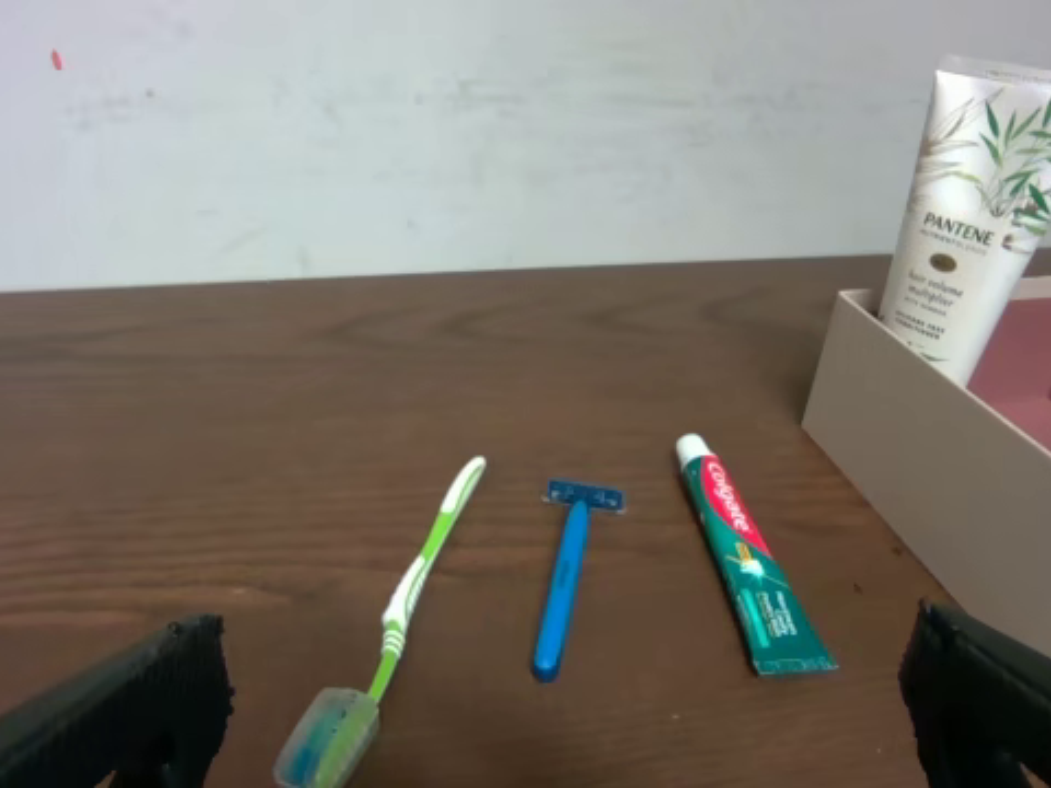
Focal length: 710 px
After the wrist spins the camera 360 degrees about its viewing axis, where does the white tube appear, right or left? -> right
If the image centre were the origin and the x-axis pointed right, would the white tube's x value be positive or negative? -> positive
